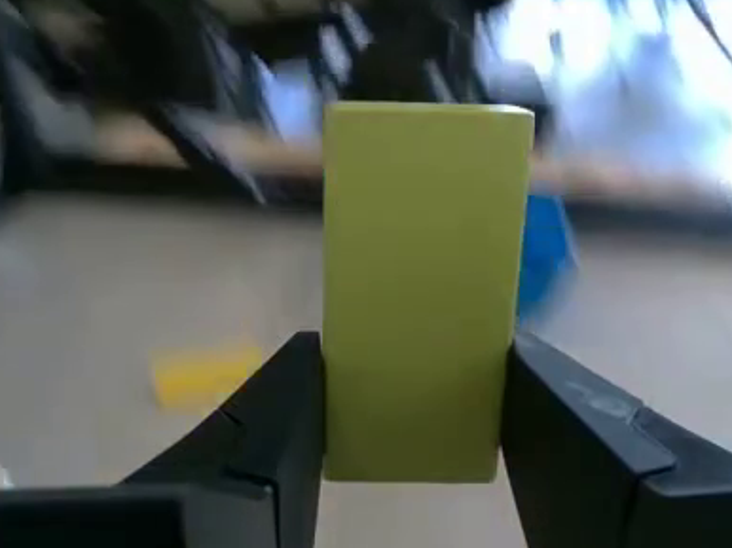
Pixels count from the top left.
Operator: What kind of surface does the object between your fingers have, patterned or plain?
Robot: plain and smooth
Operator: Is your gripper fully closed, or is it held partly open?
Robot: It is partly open, with its fingers closed around an object.
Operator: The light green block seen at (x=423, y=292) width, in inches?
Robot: 1.1 inches
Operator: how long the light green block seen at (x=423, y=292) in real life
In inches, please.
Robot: 2.3 inches
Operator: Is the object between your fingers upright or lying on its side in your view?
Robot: upright
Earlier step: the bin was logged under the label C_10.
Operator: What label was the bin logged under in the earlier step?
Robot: C_10
